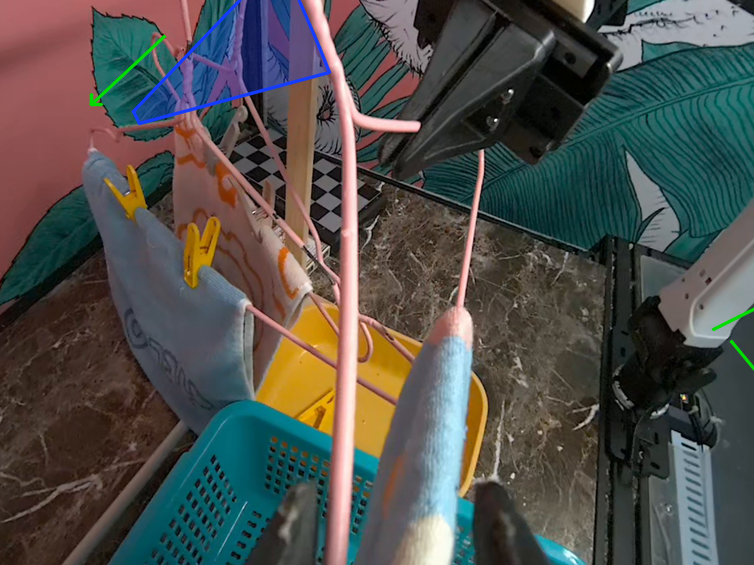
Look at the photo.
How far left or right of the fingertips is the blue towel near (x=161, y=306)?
It comes to 207 millimetres left.
